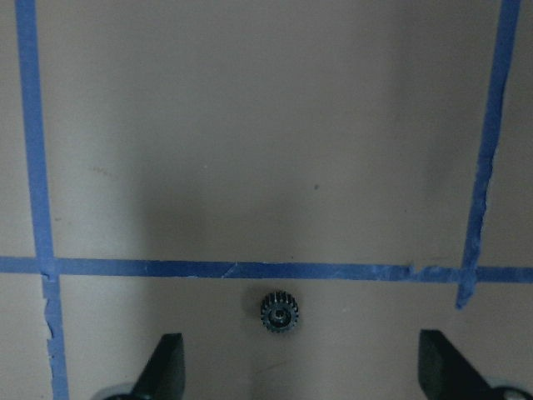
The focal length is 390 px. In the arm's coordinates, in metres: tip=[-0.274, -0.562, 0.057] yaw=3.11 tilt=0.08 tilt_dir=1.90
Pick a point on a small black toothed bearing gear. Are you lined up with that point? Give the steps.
Small black toothed bearing gear: at (280, 316)
Going straight down, the gripper lands at: (287, 279)
Gap right in the picture ≈ -0.005 m
Gap up in the picture ≈ -0.020 m
Picture right, in the arm's axes = (cos(yaw), sin(yaw)) = (cos(3.11), sin(3.11)) = (-1.000, 0.032)
Picture up, in the arm's axes = (-sin(yaw), cos(yaw)) = (-0.032, -1.000)
Move = gap right * picture right + gap up * picture up = -0.005 * (-1.000, 0.032) + (-0.020) * (-0.032, -1.000) = (0.006, 0.020) m
Goal = tip + move = (-0.274, -0.562) + (0.006, 0.020) = (-0.268, -0.542) m
Distance to move = sqrt(0.006^2 + 0.020^2) = 0.021 m
Lined up (within 0.02 m)? 0.021 >= 0.02, so no
